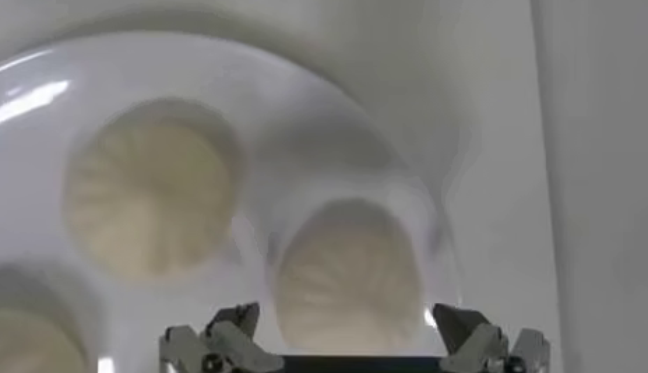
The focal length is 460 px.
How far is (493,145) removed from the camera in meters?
0.299

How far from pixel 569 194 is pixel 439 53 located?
126 mm

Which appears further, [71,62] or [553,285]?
[553,285]

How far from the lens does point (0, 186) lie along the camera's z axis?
0.218m

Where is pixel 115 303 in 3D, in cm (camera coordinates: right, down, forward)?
(-10.8, 6.0, 23.3)

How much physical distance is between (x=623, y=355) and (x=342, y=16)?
265 millimetres

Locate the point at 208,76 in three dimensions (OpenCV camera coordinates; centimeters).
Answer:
(-6.0, -5.7, 24.1)

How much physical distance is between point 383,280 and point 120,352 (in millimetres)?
147

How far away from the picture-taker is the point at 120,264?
233 millimetres

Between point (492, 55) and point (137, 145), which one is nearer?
point (137, 145)

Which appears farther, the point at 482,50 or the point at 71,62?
the point at 482,50

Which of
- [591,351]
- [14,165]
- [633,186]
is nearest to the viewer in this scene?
[14,165]

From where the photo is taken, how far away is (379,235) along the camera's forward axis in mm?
267

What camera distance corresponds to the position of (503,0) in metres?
0.310

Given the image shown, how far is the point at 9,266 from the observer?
0.220 meters

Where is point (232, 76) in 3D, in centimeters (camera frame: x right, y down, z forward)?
(-4.8, -5.8, 24.3)

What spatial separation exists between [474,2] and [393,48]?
68mm

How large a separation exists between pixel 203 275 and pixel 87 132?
3.68 inches

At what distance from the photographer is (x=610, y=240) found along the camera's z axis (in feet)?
0.889

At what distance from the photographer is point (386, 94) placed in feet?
0.930

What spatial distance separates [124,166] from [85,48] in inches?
2.34

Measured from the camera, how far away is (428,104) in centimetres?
29.0

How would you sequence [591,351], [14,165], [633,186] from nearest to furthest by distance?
[14,165], [633,186], [591,351]
